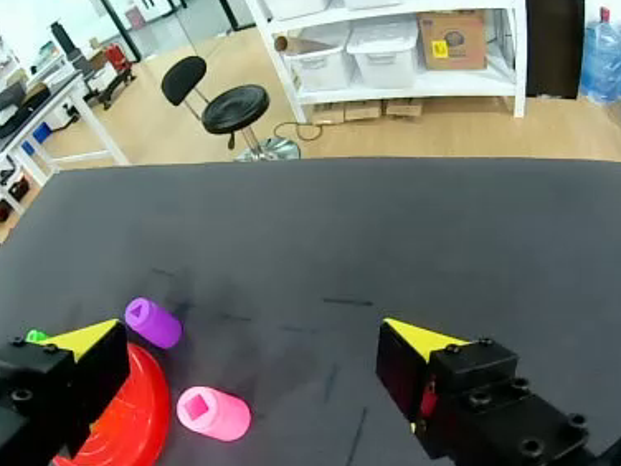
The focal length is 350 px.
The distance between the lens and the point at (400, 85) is 1.41 metres.
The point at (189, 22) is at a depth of 3.29 metres.
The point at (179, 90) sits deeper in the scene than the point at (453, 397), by 1.25 metres.
